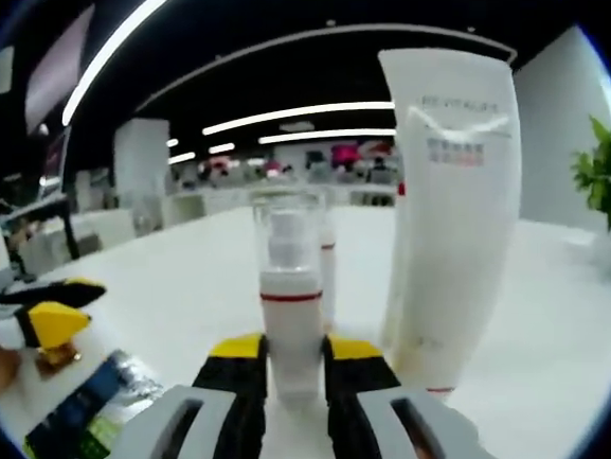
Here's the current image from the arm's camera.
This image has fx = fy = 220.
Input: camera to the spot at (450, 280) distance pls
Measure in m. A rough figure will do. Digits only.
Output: 0.07
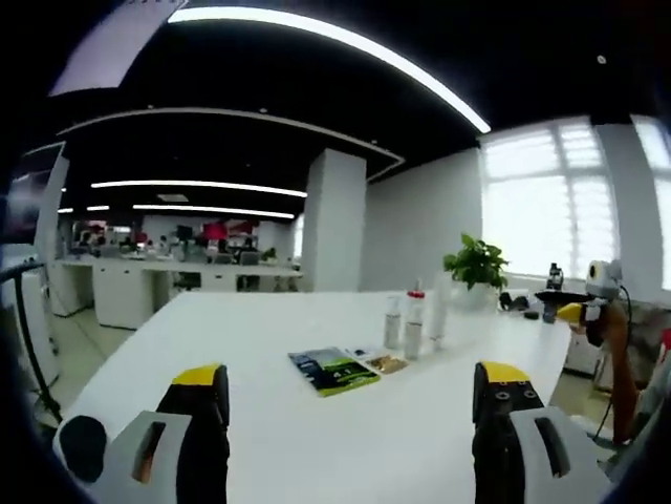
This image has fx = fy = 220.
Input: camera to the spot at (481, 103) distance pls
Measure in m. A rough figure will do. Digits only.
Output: 1.60
